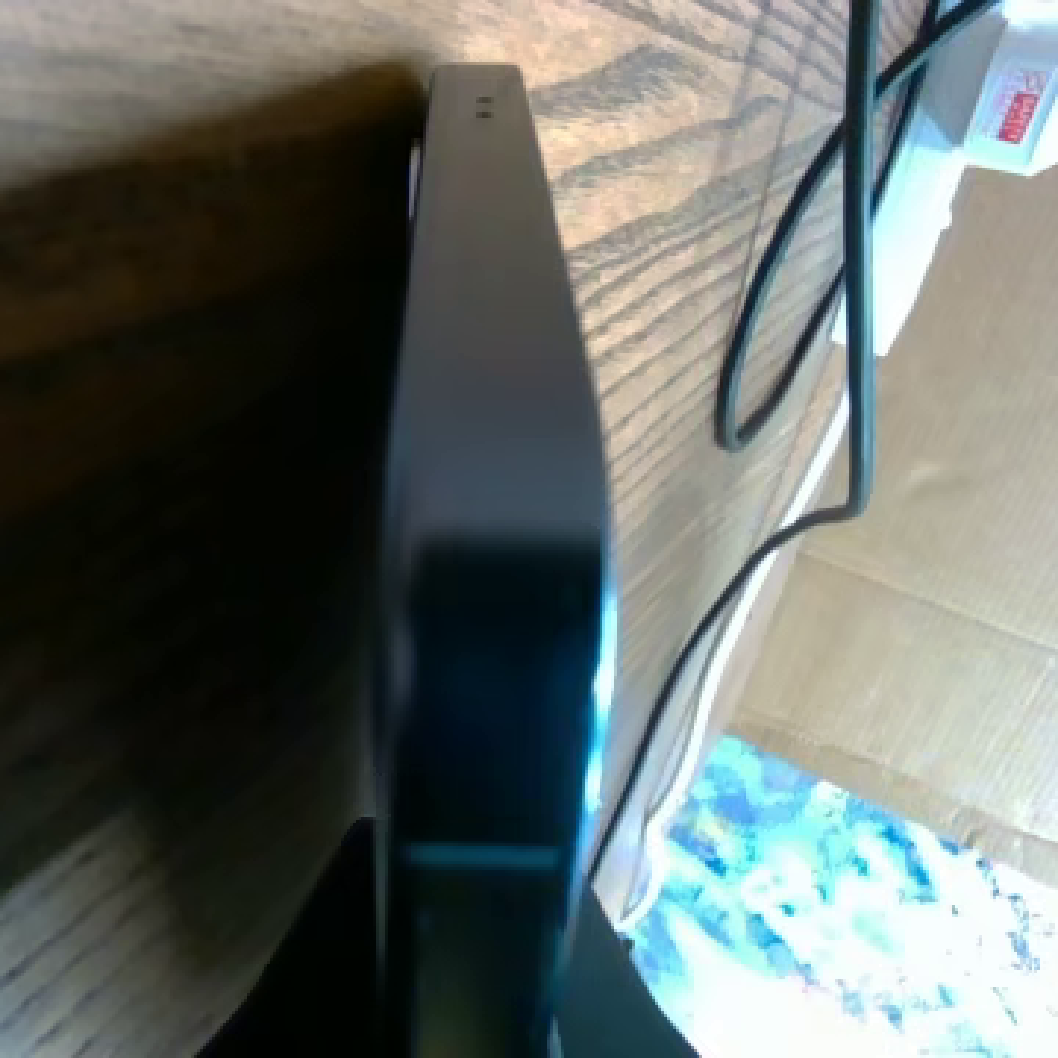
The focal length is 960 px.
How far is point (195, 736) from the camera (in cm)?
9.5
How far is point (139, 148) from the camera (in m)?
0.06
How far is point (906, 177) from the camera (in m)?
0.37
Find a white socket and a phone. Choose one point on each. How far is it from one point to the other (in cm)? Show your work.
White socket: at (1021, 80), depth ≈ 31.5 cm
Phone: at (498, 442), depth ≈ 4.8 cm
Gap across the image ≈ 24.6 cm
Depth gap = 31.5 - 4.8 = 26.7 cm
Straight-line distance = √(gap across the image² + depth gap²) = √(24.6² + 26.7²) = 36.3 cm
